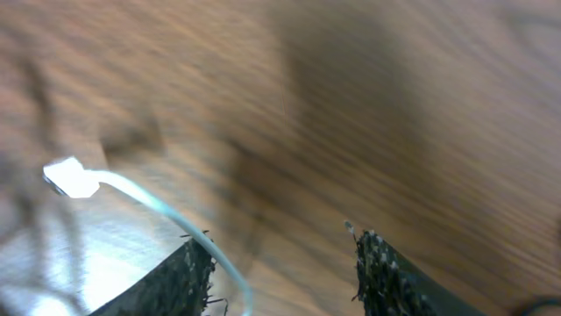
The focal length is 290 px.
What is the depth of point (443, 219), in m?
0.18
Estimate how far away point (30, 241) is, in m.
0.13
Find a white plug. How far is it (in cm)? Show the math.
Position in the image: (65, 174)
Edge pixels: (54, 162), (88, 196)
Apparent size = √((88 − 54)² + (196 − 162)²) = 48 px
Physical size ≈ 2.2 cm
Depth = focal length × physical size ÷ apparent size = 290 × 2.2 ÷ 48 = 13.3 cm
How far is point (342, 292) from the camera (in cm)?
16.2
